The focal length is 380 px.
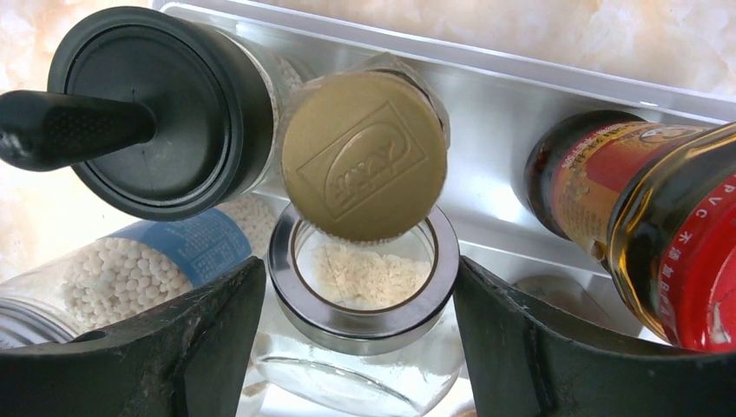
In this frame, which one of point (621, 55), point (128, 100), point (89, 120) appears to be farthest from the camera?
point (621, 55)

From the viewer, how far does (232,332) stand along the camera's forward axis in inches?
4.34

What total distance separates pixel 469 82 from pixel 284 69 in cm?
9.9

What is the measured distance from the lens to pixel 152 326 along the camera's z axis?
79 millimetres

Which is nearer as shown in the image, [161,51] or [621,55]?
[161,51]

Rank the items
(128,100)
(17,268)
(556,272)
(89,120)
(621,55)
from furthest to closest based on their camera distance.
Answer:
(17,268) → (556,272) → (621,55) → (128,100) → (89,120)

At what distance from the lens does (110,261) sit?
0.416 ft

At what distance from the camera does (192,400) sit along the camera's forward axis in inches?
3.35

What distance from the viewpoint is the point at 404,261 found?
0.486 ft

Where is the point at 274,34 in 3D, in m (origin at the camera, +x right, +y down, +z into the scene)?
(-0.045, -0.084, 0.178)

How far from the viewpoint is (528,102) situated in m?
0.198

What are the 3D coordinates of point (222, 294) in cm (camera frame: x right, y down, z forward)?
(-4.0, 2.3, 10.4)

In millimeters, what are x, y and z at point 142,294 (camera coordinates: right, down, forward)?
(-76, 28, 125)

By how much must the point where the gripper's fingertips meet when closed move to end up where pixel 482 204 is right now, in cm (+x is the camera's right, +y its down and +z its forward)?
(7.0, -2.4, 6.8)

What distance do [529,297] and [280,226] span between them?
0.087 metres

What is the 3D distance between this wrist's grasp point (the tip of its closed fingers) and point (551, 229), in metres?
0.103

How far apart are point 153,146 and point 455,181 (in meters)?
0.154

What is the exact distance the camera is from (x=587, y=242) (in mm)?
135

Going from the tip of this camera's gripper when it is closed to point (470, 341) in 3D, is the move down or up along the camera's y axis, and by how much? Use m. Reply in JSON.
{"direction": "down", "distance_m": 0.022}

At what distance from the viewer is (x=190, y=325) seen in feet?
0.277

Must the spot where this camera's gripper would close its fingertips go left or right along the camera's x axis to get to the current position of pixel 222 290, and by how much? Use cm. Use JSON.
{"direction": "left", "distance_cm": 3.7}

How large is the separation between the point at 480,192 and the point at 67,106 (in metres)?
0.187

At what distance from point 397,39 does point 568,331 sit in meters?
0.134

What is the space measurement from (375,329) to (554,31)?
0.570 feet

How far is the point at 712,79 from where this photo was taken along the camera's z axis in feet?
0.615

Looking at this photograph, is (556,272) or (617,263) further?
(556,272)
